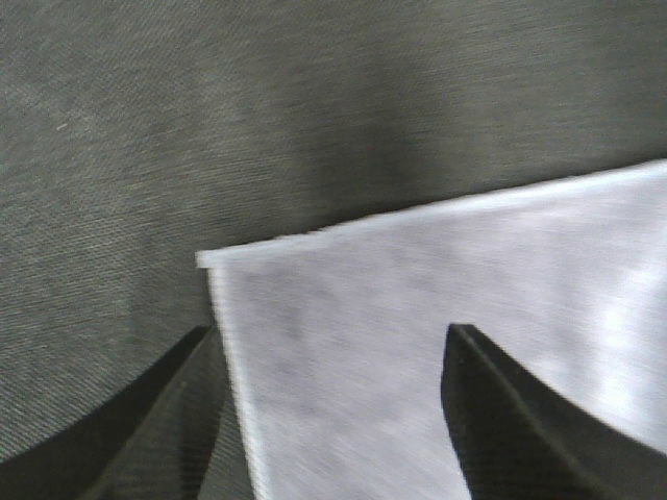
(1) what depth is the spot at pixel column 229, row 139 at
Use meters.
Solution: 0.192 m
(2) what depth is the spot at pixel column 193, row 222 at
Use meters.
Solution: 0.190 m
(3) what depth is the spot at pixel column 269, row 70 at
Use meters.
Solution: 0.194 m
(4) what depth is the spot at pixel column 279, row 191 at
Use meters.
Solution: 0.191 m
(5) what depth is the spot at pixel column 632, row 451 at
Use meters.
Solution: 0.070 m
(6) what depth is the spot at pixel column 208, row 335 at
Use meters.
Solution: 0.108 m
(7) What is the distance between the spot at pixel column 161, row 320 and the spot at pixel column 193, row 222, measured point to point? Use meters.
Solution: 0.037 m
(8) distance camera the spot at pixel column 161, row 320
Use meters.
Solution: 0.188 m
